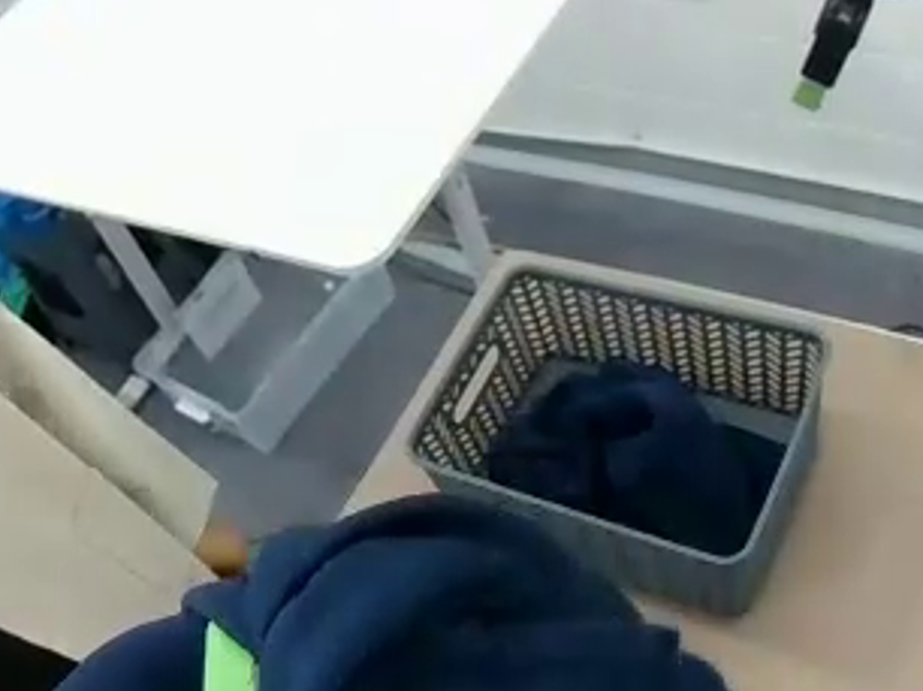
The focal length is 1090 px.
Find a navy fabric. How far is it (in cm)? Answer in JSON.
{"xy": [622, 445], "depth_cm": 83.8}
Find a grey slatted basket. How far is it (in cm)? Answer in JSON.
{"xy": [547, 324], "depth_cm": 100.9}
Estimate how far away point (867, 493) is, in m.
0.858
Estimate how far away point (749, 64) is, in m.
1.903
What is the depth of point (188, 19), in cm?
169.2
